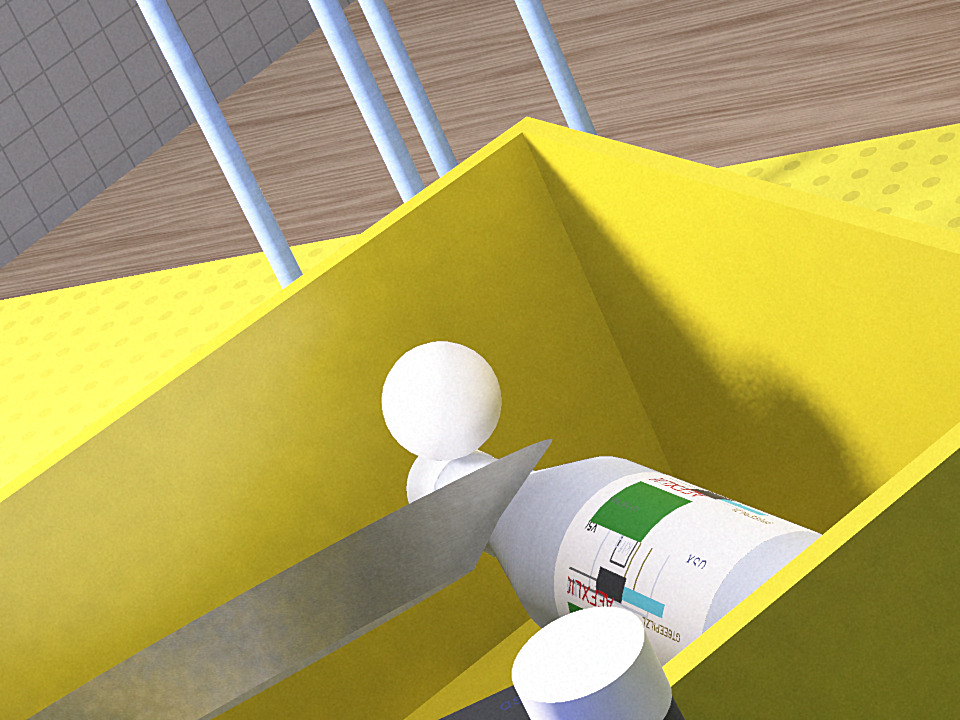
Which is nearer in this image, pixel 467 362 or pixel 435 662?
pixel 467 362

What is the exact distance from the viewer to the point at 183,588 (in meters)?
0.903

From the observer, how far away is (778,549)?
733 millimetres

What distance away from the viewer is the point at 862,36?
10.274 feet

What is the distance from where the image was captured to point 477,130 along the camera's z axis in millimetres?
3337

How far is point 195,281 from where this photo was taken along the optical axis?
1.361 m

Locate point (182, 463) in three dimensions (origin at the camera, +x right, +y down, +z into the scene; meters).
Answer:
(-0.100, 0.035, 0.891)

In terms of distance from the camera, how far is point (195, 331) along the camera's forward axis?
1313 millimetres

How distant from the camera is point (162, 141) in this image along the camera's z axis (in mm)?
3705

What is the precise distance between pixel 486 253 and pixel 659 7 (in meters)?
2.539

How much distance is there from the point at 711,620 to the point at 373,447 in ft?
0.749

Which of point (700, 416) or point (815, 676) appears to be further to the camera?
point (700, 416)

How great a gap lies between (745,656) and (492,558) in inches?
12.80

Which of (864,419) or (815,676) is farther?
(864,419)

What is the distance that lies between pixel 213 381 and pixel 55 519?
0.070 metres

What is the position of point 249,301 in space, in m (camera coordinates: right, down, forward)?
(-0.115, -0.029, 1.317)

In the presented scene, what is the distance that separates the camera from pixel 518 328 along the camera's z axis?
95.5 cm
